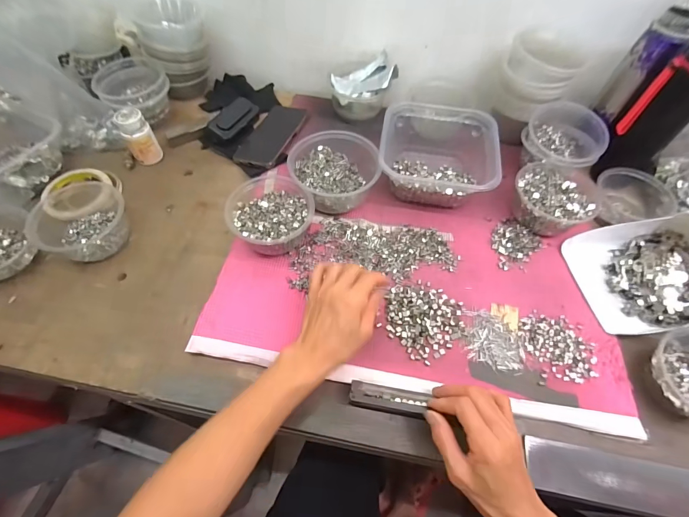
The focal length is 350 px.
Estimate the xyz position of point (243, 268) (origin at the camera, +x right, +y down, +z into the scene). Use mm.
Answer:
(-139, 14, 481)

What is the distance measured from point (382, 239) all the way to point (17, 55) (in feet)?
1.961

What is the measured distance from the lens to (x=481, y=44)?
0.612m

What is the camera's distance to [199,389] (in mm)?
406

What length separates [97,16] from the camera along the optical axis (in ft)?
1.960

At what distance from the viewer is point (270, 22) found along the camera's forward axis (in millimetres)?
646

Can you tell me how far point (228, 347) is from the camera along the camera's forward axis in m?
0.423

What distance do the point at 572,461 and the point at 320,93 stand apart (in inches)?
27.94

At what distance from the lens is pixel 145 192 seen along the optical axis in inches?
22.03

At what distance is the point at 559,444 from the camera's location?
38.2 centimetres

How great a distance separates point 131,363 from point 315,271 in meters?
0.246

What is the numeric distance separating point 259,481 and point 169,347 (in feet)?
2.328

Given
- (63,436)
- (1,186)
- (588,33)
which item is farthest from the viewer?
(63,436)

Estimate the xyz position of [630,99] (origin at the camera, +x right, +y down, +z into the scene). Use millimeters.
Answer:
(450, -249, 551)

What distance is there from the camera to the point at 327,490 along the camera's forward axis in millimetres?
524

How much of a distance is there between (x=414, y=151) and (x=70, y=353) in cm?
57.6

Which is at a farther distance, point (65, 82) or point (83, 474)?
point (83, 474)

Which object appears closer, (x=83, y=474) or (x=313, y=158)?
(x=313, y=158)

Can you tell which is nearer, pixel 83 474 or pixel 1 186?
pixel 1 186

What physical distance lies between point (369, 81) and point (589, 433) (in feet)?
1.982

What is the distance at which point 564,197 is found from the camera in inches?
19.93

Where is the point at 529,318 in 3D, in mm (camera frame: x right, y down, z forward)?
(239, 77, 453)

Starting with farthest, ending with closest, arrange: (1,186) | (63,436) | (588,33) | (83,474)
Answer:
1. (83,474)
2. (63,436)
3. (588,33)
4. (1,186)
